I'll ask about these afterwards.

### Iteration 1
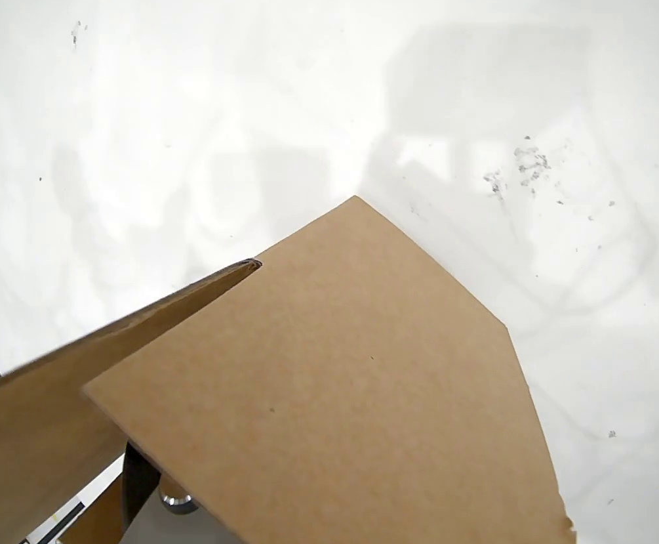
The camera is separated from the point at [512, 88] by 124 mm.
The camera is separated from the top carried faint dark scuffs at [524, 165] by 132 mm.
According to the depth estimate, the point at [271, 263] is 86 mm from the camera.
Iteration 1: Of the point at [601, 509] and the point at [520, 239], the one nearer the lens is the point at [520, 239].
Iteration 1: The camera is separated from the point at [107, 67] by 176 mm.

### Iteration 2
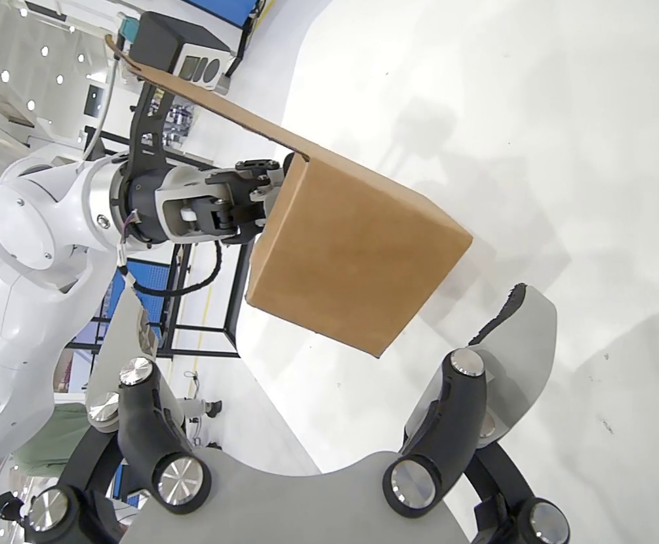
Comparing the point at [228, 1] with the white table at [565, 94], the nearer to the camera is the white table at [565, 94].
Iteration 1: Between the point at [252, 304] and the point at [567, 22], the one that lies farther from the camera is the point at [567, 22].
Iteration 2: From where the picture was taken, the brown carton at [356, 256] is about 154 mm away.
